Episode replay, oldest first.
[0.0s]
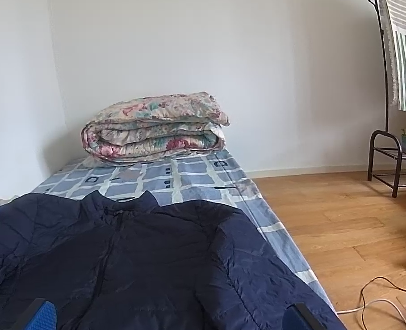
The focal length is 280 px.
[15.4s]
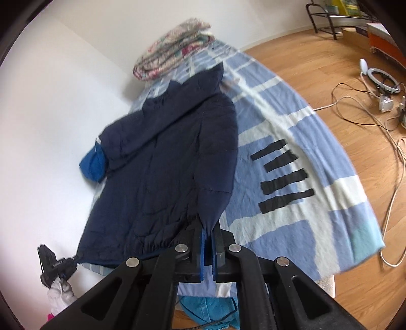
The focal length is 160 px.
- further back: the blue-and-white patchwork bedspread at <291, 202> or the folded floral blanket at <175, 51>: The folded floral blanket
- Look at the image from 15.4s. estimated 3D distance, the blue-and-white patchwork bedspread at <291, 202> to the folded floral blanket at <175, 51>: 1279 millimetres
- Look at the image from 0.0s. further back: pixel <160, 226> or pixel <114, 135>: Pixel <114, 135>
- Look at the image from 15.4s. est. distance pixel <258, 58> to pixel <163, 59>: 797 millimetres
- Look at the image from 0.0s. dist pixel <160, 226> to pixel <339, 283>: 682 millimetres
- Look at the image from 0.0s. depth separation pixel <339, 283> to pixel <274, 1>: 933 millimetres
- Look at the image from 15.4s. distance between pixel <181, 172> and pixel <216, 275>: 266 millimetres
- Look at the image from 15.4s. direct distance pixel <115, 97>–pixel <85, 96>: 355 millimetres
